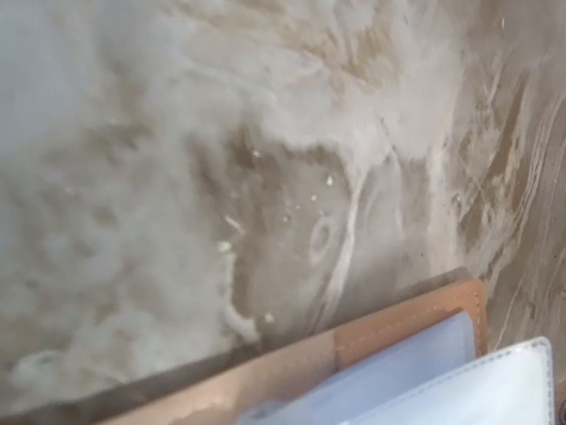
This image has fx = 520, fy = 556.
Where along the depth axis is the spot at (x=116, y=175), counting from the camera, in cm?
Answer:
Roughly 7.8 centimeters.
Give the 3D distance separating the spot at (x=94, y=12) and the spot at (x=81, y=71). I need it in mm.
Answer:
Roughly 7 millimeters.
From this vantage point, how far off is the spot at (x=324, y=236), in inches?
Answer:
Roughly 4.0 inches.
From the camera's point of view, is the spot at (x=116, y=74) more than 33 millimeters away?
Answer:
Yes.
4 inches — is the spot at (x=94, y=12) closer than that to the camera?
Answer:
Yes.
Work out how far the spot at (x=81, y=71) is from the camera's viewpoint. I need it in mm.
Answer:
Roughly 77 millimeters.
